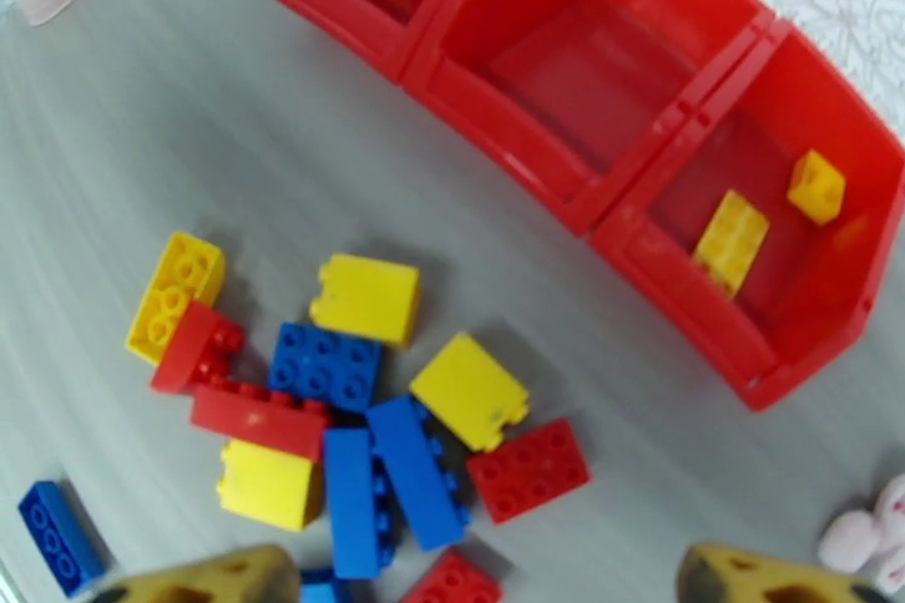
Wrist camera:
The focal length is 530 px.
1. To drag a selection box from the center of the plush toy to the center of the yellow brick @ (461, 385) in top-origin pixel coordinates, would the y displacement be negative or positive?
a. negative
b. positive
a
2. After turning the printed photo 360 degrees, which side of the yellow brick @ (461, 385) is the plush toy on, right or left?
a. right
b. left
a
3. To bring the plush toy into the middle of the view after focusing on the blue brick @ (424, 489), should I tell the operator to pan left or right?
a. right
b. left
a
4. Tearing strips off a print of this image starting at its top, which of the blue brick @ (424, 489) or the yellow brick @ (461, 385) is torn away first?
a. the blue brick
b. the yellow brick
b
